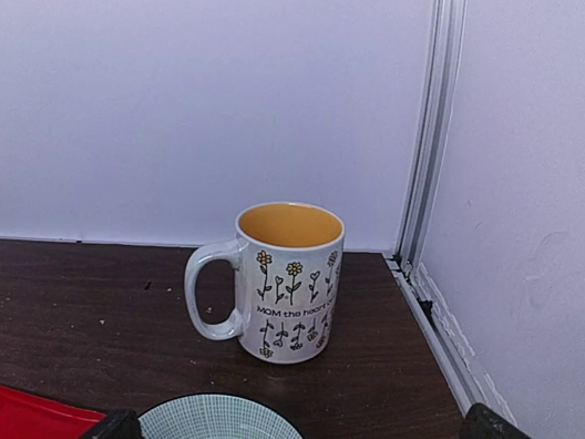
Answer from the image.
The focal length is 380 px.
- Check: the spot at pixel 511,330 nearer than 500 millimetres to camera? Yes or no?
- Yes
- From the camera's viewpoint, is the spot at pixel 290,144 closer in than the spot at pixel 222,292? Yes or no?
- No
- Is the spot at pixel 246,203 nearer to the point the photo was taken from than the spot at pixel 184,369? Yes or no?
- No
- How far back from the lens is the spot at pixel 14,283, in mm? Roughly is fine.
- 368 millimetres
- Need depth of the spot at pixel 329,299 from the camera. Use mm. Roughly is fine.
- 294 millimetres
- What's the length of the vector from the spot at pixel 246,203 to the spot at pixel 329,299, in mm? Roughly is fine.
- 237 millimetres
